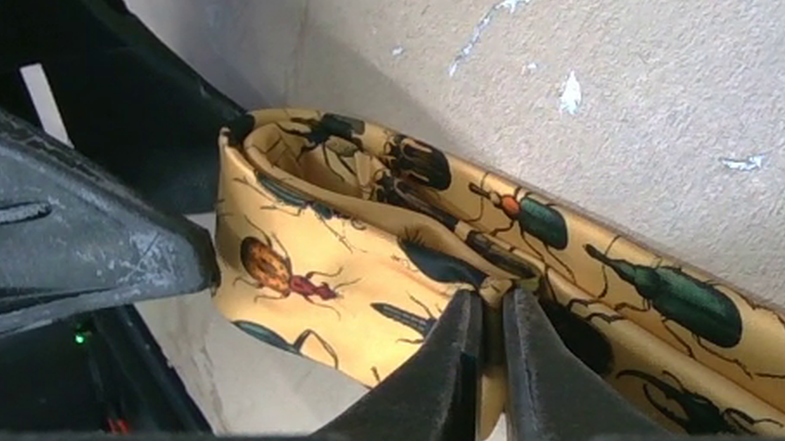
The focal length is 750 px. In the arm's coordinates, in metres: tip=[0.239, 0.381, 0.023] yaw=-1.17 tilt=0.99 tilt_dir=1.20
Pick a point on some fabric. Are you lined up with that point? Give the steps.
Fabric: pixel (367, 223)
Spot straight below the gripper: (538, 288)
Gap right in the image ≈ -0.021 m
Gap up in the image ≈ 0.014 m
Image right, in the arm's axes = (cos(yaw), sin(yaw)) = (cos(-1.17), sin(-1.17)) = (0.390, -0.921)
Image up, in the arm's axes = (-sin(yaw), cos(yaw)) = (0.921, 0.390)
Move = gap right · image right + gap up · image up = -0.021 · (0.390, -0.921) + 0.014 · (0.921, 0.390) = (0.005, 0.025) m
New position = tip + move = (0.239, 0.381) + (0.005, 0.025) = (0.244, 0.406) m
Distance to move = √(0.005² + 0.025²) = 0.025 m
Lined up (within 0.02 m)? 0.025 ≥ 0.02, so no
